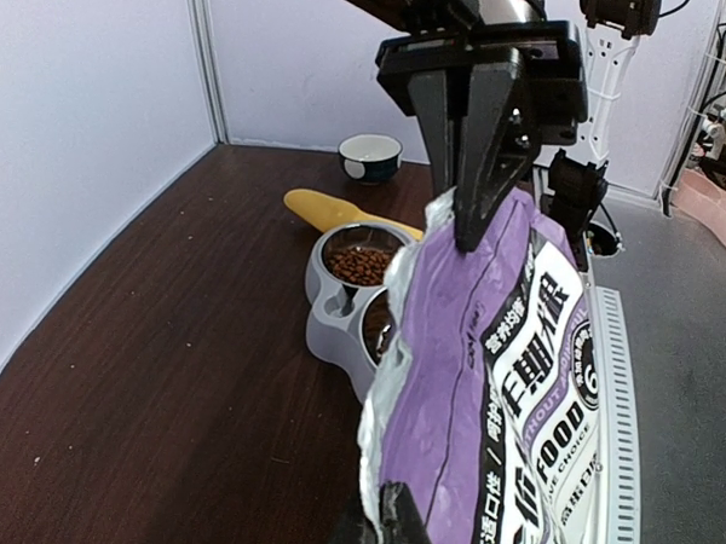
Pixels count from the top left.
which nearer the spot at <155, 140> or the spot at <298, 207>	spot at <298, 207>
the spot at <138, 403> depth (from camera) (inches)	16
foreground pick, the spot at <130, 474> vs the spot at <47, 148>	spot at <130, 474>
